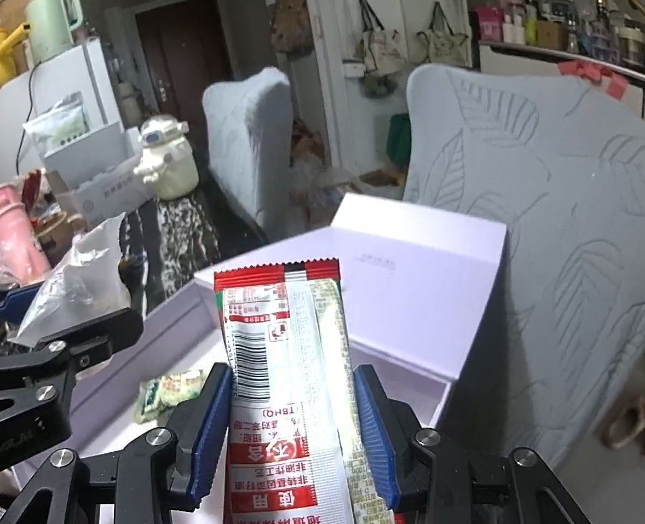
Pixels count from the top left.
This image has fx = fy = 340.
What's the camera's distance to the box at (x=409, y=346), in millimetres? Digits only.
=> 194
If I'm looking through this camera, how far away is the bag at (x=82, y=287), in millimetres? Digits only.
=> 112
How far into the scene is the green packet at (x=170, y=391), counting from the camera, in millimetres? Digits only.
=> 222
What's the distance to the surface at (x=424, y=341) from the camera position, in millimetres? Digits only.
=> 200
Check if the surface at (x=564, y=322) is closer to camera than the surface at (x=294, y=80). Reply YES or NO.
=> YES
I want to know how far the surface at (x=576, y=195) is from the camera. [millimetres] Digits only.
=> 288
Measure how much further back the surface at (x=72, y=202) is relative to the surface at (x=537, y=143). [millimetres] Digits only.
=> 148
How far back from the lens is the surface at (x=76, y=45), in millimetres? Digits only.
=> 656
